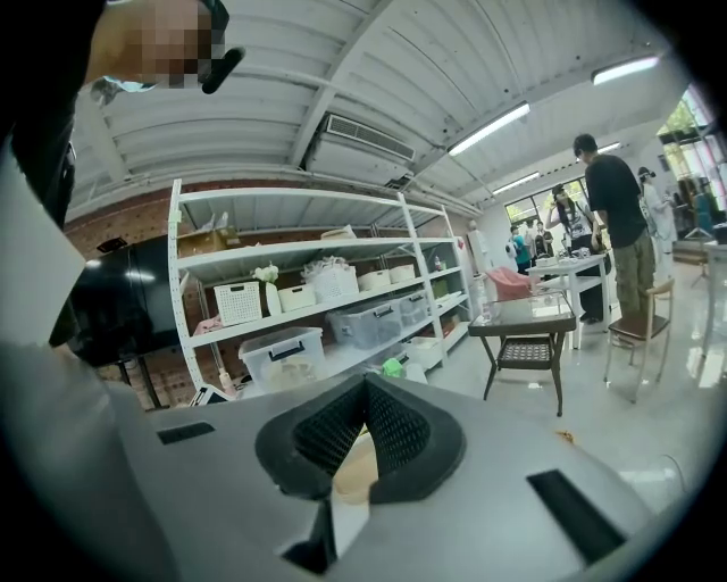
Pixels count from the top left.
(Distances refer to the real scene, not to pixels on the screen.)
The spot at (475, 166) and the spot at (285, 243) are 12.6 feet apart.
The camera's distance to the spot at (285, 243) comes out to 3.2 feet.
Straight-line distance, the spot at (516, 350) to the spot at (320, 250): 5.4 feet.
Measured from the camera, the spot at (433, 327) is 6.8 feet away.
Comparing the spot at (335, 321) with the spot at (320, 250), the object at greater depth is the spot at (335, 321).
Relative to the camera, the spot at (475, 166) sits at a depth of 8.7 feet.
